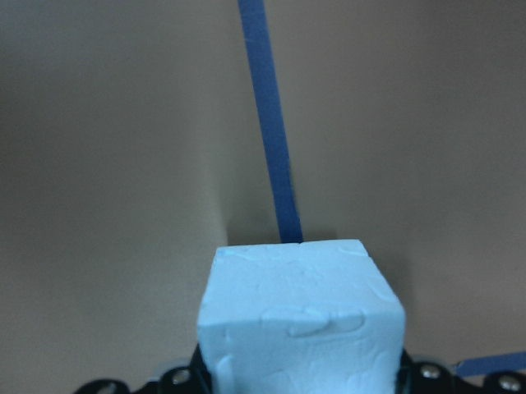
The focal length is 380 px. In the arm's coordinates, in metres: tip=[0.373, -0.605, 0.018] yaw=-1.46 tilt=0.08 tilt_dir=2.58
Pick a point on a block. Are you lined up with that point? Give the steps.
Block: pixel (304, 318)
Where the gripper would land: (293, 335)
Gap right in the picture: about 0.004 m
Gap up in the picture: about 0.027 m
Picture right, in the arm's axes = (cos(yaw), sin(yaw)) = (cos(-1.46), sin(-1.46)) = (0.111, -0.994)
Picture up, in the arm's axes = (-sin(yaw), cos(yaw)) = (0.994, 0.111)
Move = gap right * picture right + gap up * picture up = 0.004 * (0.111, -0.994) + 0.027 * (0.994, 0.111) = (0.027, -0.001) m
Target = tip + move = (0.373, -0.605) + (0.027, -0.001) = (0.400, -0.606) m
Distance to move = sqrt(0.027^2 + (-0.001)^2) = 0.027 m
Lined up (within 0.02 m)? 0.027 >= 0.02, so no
